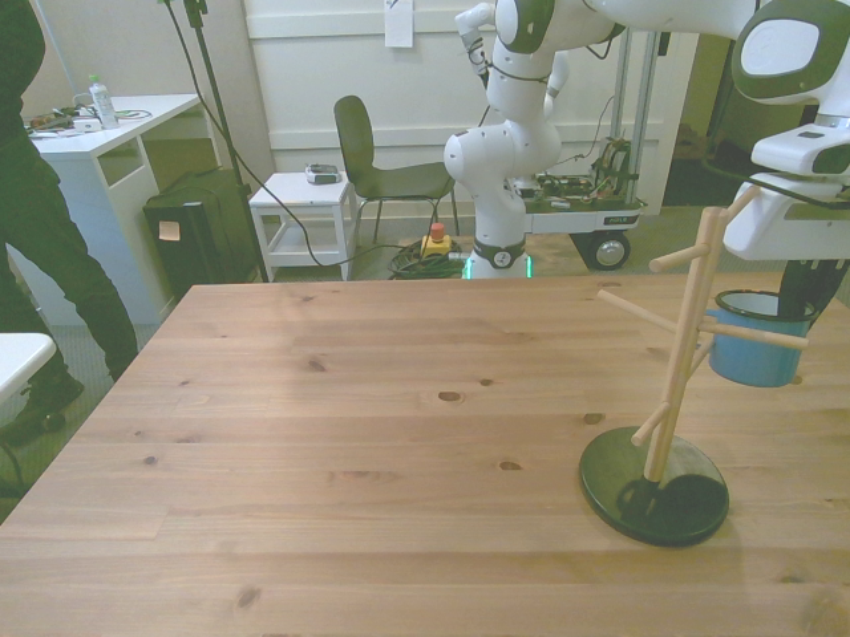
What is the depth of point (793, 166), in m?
0.435
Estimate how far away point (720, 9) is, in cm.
60.7
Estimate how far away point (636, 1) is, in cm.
60.8
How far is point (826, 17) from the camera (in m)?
0.428
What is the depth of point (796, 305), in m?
0.519
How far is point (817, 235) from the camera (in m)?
0.475
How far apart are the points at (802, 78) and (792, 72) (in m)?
0.011
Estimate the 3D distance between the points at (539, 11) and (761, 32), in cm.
33.2
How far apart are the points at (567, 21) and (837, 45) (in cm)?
40.0
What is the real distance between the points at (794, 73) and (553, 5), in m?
0.382
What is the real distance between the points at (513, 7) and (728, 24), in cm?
28.0
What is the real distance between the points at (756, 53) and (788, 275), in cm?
21.6
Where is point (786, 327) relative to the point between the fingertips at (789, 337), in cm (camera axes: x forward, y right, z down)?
-1.1, -1.0, -1.1
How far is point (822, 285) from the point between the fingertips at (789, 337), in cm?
6.5
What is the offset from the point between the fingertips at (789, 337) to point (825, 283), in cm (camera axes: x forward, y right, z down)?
-3.9, 0.8, -5.5
